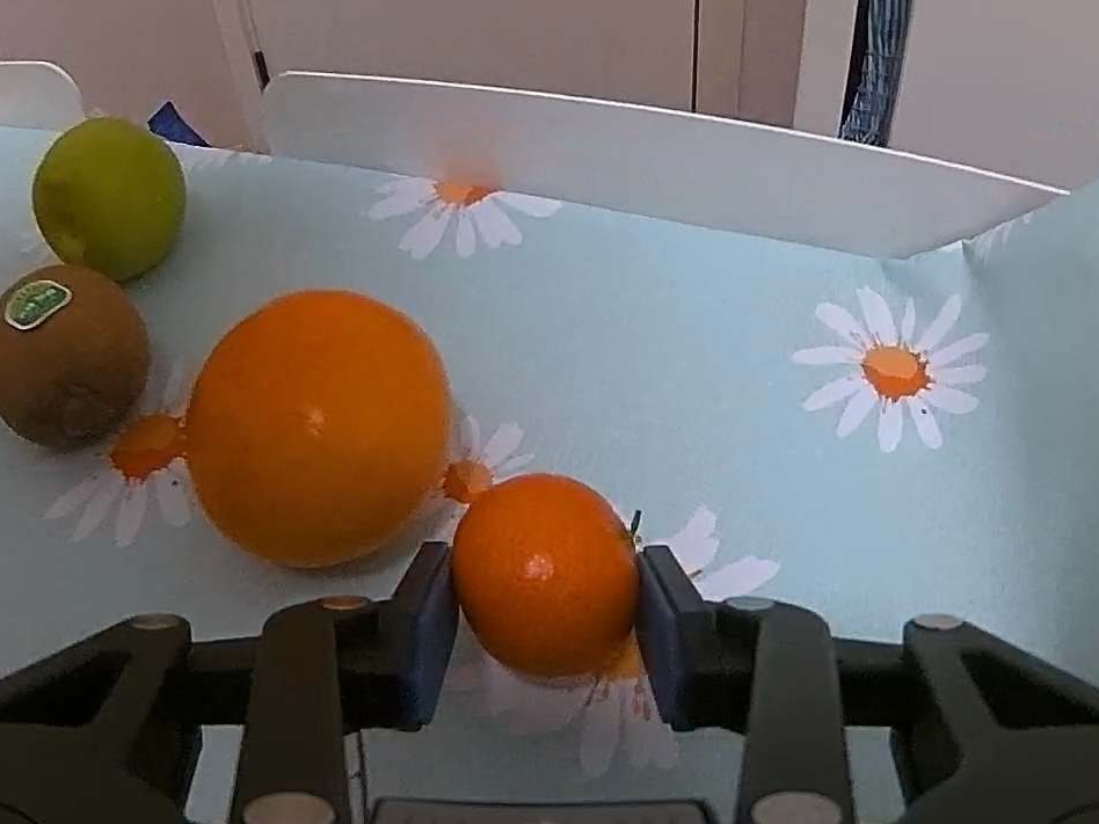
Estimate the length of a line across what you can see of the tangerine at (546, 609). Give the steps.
True span: about 3.3 cm
Opposite edges: (546, 474), (546, 682)
Span in pixels = 682 - 474 = 208 px
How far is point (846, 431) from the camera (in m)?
0.203
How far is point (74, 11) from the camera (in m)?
1.064
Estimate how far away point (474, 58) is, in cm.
126.6
